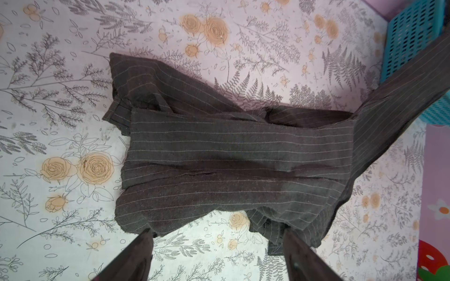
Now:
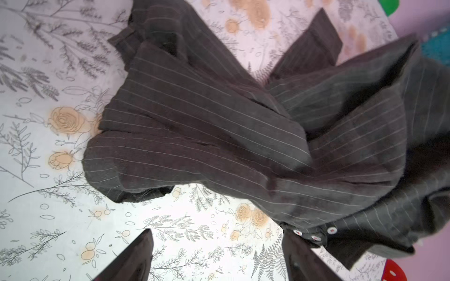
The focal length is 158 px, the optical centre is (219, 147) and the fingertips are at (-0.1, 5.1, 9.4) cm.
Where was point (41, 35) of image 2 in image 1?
[25, 103]
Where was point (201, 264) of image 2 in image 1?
[203, 278]
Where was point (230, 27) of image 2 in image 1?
[190, 51]
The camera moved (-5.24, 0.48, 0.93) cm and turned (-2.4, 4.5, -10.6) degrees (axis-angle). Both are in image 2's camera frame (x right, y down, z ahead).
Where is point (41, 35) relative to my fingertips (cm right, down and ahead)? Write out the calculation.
Same point in image 1: (25, 103)
Lens distortion: small
Corrected for the turn = (25, 103) rotated by (2.4, -4.5, 10.6) degrees = (0, 50)
Shift in x = 0 - 41 = -41 px
Pixels from centre = 0 - 219 = -219 px
Depth = (focal length * move right - pixels from centre * move ahead) / shift = (158 * (-5.24) - (-219) * 0.93) / (-41) = (-827.92 - (-203.67)) / (-41) = -624.25 / (-41) = 15.2 cm
Right of the camera ~ -17.1 cm
Down from the camera ~ -10.2 cm
Offset = (right, down, depth) - fingertips = (-17.1, -10.2, 15.2) - (-0.1, 5.1, 9.4) = (-17.0, -15.3, 5.8) cm
Would the fingertips close on that exact spot? no
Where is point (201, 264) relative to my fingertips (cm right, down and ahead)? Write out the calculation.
Same point in image 1: (203, 278)
Lens distortion: small
Corrected for the turn = (203, 278) rotated by (2.4, -4.5, 10.6) degrees = (168, 263)
Shift in x = 168 - 201 = -33 px
Pixels from centre = 168 - 219 = -51 px
Depth = (focal length * move right - pixels from centre * move ahead) / shift = (158 * (-5.24) - (-51) * 0.93) / (-33) = (-827.92 - (-47.43)) / (-33) = -780.49 / (-33) = 23.7 cm
Right of the camera ~ -2.6 cm
Down from the camera ~ 16.5 cm
Offset = (right, down, depth) - fingertips = (-2.6, 16.5, 23.7) - (-0.1, 5.1, 9.4) = (-2.5, 11.4, 14.3) cm
Would the fingertips close on that exact spot? no
